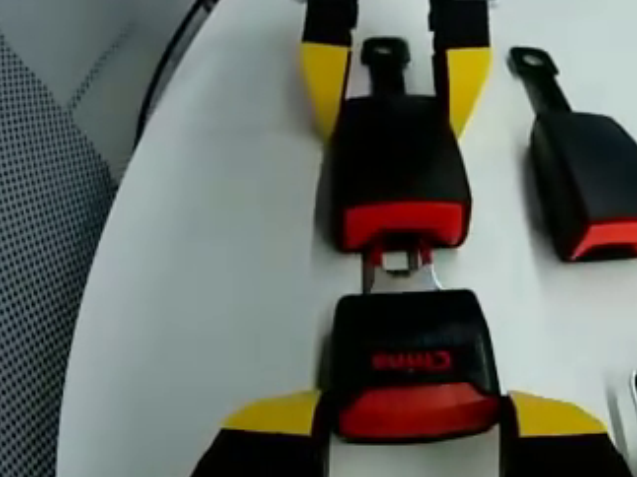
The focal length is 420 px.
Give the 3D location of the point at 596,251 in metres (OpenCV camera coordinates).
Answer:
(0.108, 0.008, 0.138)

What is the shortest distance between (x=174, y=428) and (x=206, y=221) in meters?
0.089

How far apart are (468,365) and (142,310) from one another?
0.416ft

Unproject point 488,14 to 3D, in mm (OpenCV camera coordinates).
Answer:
(72, -98, 153)

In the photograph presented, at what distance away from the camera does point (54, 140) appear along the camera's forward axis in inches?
9.67

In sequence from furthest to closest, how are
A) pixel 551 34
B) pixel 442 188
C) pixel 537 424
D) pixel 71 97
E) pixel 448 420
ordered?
pixel 71 97 > pixel 551 34 > pixel 442 188 > pixel 448 420 > pixel 537 424

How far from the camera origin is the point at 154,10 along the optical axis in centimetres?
27.3

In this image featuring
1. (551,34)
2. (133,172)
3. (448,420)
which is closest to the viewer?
(448,420)

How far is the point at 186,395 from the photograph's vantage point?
142 mm

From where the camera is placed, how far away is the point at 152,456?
0.427 ft

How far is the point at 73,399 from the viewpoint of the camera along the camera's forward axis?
5.63 inches

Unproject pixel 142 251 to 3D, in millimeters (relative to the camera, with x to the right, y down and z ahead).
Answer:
(-80, 7, 178)

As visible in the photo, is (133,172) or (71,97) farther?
(71,97)

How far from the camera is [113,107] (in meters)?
0.303

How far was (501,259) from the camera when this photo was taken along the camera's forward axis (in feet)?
0.510

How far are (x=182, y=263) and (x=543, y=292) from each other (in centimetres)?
14.8

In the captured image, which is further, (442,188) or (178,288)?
(178,288)

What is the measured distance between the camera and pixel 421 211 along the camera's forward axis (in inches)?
5.52

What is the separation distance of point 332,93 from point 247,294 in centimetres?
9.3

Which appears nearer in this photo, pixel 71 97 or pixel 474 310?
pixel 474 310

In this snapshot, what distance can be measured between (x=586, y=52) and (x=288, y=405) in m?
0.289

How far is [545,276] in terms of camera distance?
0.486 feet

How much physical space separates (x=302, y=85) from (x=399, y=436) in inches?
7.45
